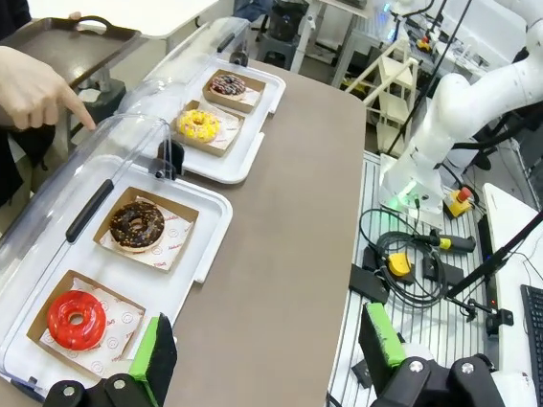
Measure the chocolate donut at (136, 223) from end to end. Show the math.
Actual size ≈ 9.5 cm
Edge pixels: (109, 224), (164, 224)
Size in the image = 164 − 109 = 55 px
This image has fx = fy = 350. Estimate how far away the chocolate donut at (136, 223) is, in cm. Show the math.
Distance = focal length × actual size / size in the image = 350 × 9.5 / 55 = 60.5 cm
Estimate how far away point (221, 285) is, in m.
0.564
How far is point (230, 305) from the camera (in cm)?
54.6
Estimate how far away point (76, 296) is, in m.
0.471
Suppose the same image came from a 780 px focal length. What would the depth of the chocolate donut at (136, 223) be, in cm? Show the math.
Distance = focal length × actual size / size in the image = 780 × 9.5 / 55 = 134.7 cm
